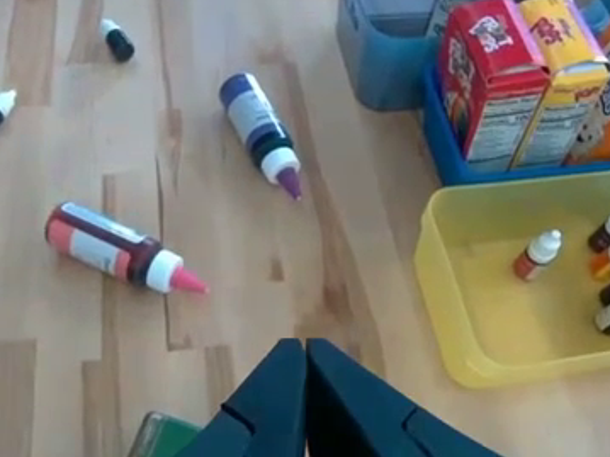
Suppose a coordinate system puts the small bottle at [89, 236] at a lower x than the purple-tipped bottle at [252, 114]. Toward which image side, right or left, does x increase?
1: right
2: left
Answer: 1
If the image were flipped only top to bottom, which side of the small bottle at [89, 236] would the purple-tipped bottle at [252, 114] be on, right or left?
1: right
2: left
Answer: 1
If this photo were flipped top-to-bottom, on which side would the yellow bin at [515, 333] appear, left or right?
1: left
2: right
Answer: 2
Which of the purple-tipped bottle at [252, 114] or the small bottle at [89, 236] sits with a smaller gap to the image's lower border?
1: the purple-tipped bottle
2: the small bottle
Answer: 2
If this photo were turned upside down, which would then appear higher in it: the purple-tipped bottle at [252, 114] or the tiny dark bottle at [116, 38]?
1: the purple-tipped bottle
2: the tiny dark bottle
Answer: 1
